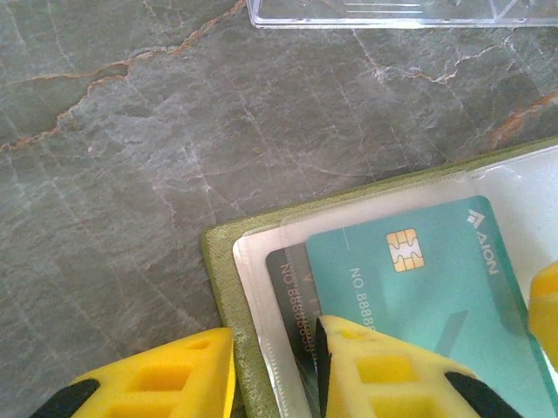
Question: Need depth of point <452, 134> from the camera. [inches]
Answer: 4.9 in

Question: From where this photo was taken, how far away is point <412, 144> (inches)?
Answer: 4.7 in

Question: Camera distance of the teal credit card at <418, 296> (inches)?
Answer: 3.7 in

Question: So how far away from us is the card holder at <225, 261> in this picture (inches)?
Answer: 3.8 in

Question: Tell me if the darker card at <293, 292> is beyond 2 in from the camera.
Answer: yes

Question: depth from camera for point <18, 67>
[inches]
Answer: 3.7 in

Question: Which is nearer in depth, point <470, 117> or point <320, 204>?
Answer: point <320, 204>

